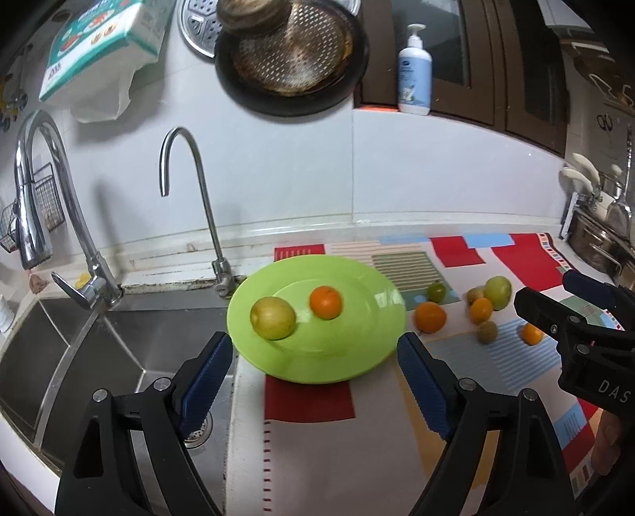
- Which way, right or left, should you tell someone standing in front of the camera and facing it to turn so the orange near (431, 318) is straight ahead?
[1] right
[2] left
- 2
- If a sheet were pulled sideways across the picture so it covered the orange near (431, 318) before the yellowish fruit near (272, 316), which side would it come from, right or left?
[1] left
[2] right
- 2
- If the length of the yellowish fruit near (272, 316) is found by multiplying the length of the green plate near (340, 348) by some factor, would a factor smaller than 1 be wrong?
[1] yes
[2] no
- 2
